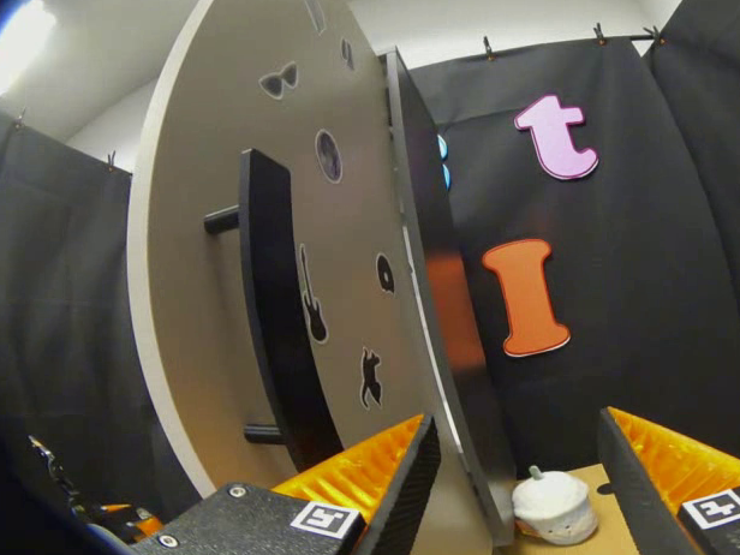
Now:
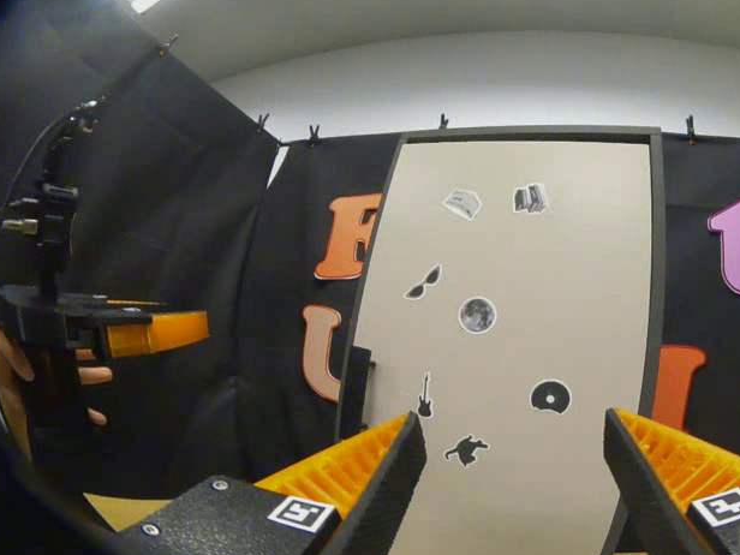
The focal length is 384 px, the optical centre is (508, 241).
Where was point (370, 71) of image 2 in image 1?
hidden
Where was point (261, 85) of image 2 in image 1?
[107, 128]
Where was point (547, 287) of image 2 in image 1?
hidden
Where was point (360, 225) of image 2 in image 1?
hidden
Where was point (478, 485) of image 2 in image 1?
hidden
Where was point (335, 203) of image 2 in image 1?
hidden
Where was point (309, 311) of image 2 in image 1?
hidden
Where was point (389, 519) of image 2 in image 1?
on the gripper
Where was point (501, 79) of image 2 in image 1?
hidden
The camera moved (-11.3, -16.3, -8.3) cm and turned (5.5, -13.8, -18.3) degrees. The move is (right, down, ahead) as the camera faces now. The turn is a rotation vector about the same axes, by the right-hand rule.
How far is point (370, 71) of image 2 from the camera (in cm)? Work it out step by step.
In image 1: hidden, so can't triangulate
Depth ≈ 201.5 cm
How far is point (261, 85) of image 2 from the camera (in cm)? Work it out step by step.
In image 1: (107, 128)
Lens distortion: too large to triangulate
Depth ≈ 215.3 cm
